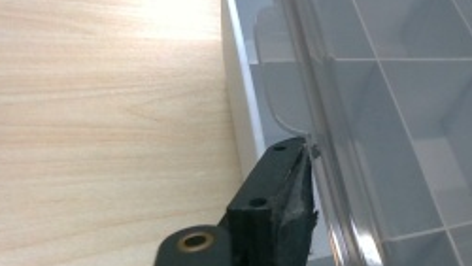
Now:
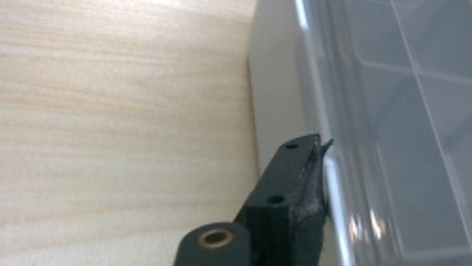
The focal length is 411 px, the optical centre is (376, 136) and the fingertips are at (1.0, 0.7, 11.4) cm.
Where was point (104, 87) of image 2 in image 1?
[97, 119]
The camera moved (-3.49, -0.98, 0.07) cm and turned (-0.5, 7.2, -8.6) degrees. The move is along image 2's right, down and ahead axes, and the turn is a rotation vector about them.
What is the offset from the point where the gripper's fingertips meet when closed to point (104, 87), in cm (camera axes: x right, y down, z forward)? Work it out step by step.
Match in image 1: (97, 119)
Lens distortion: small
Corrected for the turn = (97, 119) rotated by (0.5, -7.2, 8.6) degrees = (21, 64)
Disparity in x = 21 - 104 = -83 px
Pixels from centre = 21 - 376 = -355 px
Depth = (focal length * move right - pixels from centre * move ahead) / disparity = (411 * (-3.49) - (-355) * 0.07) / (-83) = (-1434.39 - (-24.85)) / (-83) = -1409.54 / (-83) = 17.0 cm
Right of the camera = (x - centre x) * depth / focal length = (104 - 376) * 17.0 / 411 = -11.3 cm
Down from the camera = (y - centre y) * depth / focal length = (87 - 136) * 17.0 / 411 = -2.0 cm
Offset = (right, down, depth) - fingertips = (-11.3, -2.0, 17.0) - (1.0, 0.7, 11.4) = (-12.3, -2.7, 5.6) cm
Between the fingers? no
